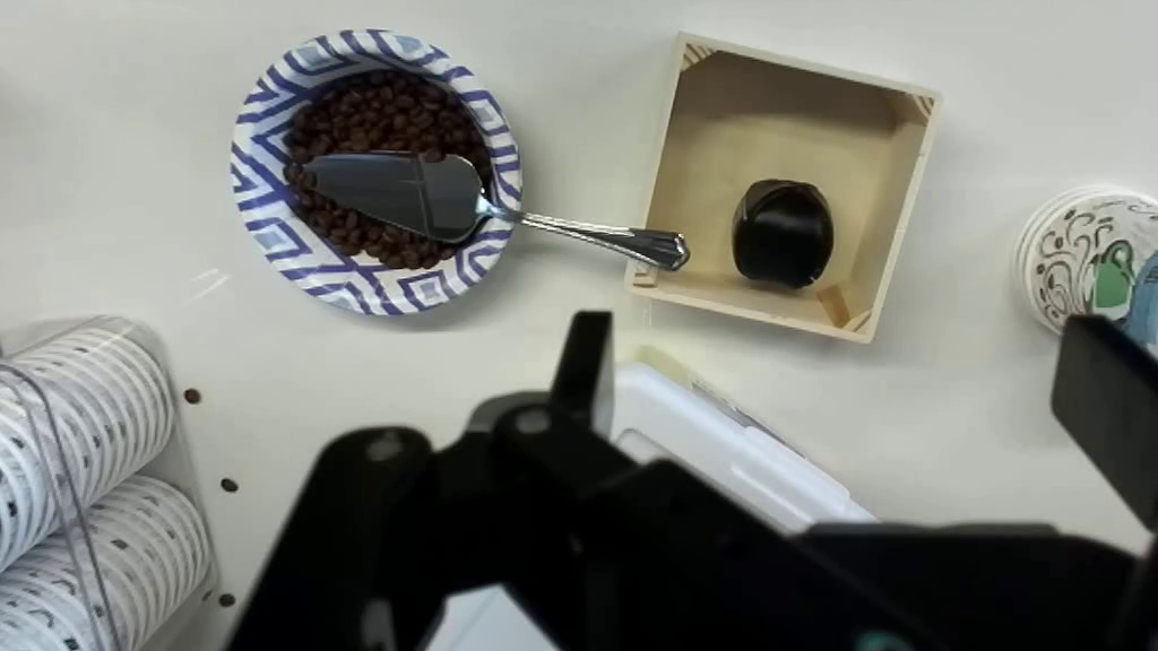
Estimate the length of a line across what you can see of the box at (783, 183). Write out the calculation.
Real size ≈ 14.4 cm
Endpoints: (753, 319), (811, 65)
Size in the image = √((811 − 753)² + (319 − 65)²) = 261 px
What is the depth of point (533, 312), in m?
0.492
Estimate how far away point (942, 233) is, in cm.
47.9
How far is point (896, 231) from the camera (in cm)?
41.6
